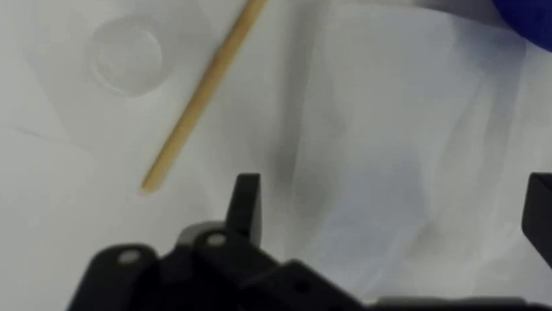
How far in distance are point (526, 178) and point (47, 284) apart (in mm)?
201

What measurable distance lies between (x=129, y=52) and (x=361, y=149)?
95mm

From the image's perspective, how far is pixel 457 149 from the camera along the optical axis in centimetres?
20.5

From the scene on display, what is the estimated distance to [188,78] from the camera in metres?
0.177

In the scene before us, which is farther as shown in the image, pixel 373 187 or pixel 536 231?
pixel 373 187

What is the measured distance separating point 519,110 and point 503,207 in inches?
1.73

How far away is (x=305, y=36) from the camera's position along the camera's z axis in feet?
0.595

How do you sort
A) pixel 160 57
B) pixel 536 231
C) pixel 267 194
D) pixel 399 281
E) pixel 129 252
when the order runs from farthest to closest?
1. pixel 399 281
2. pixel 267 194
3. pixel 160 57
4. pixel 536 231
5. pixel 129 252

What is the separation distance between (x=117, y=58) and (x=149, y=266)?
0.090m

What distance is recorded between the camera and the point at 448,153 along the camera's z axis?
205 millimetres

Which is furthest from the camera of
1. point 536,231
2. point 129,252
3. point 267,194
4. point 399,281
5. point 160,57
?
point 399,281

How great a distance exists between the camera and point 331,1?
181 mm

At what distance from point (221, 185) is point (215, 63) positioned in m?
0.047

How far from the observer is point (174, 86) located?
6.95 inches

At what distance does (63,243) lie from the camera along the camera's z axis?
182 millimetres

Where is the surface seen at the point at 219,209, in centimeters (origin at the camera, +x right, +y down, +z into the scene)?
(-2.2, 2.1, 19.1)

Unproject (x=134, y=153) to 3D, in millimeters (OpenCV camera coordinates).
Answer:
(-51, -1, 179)

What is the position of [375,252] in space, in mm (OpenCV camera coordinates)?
(43, 41, 209)

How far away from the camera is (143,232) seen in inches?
7.37

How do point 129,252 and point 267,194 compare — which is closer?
point 129,252

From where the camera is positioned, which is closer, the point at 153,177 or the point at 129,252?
the point at 129,252

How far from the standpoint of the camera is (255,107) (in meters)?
0.184

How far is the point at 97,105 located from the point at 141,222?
1.82 inches
